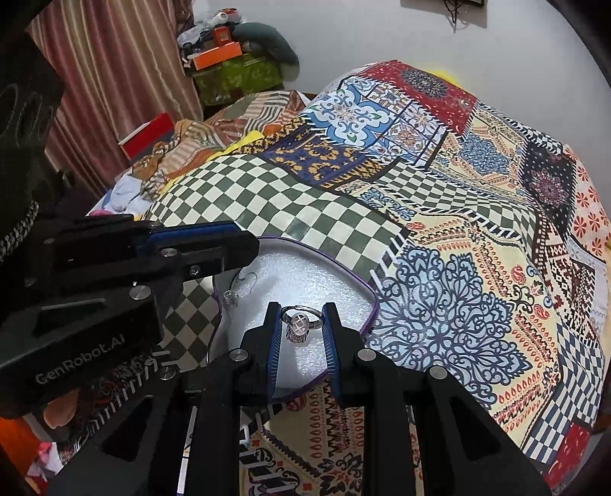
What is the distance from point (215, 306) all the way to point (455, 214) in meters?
0.22

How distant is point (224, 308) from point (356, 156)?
0.778 ft

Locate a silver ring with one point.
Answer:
(300,324)

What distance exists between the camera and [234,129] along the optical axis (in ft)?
2.59

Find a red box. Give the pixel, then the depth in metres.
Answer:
(149,134), 0.837 metres

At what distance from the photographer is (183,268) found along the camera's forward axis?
0.09 m

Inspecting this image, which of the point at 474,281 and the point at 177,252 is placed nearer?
the point at 177,252

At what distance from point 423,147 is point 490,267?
0.25 metres

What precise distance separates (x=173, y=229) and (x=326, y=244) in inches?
4.15

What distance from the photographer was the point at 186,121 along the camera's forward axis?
0.77 metres

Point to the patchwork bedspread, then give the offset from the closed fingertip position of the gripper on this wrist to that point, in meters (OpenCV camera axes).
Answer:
(458, 237), offset (0.128, -0.049, 0.028)

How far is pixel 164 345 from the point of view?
15.1cm

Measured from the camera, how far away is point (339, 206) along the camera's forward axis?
0.601ft

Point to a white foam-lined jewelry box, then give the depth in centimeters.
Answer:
(306, 282), 14.0 centimeters

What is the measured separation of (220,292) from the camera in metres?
0.14

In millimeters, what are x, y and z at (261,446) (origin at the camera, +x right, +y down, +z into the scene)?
(-20, 108, 97)

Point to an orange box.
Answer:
(218, 53)

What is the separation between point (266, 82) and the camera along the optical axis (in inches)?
48.50

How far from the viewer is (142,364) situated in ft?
0.45

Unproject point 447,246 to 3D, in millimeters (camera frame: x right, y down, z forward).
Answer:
(113, -4, 152)

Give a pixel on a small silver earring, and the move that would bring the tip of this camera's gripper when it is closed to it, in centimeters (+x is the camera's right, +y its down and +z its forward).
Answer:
[233,296], offset (-4.1, -0.9, 1.2)

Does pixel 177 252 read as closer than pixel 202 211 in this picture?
Yes

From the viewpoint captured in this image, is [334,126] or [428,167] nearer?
[428,167]
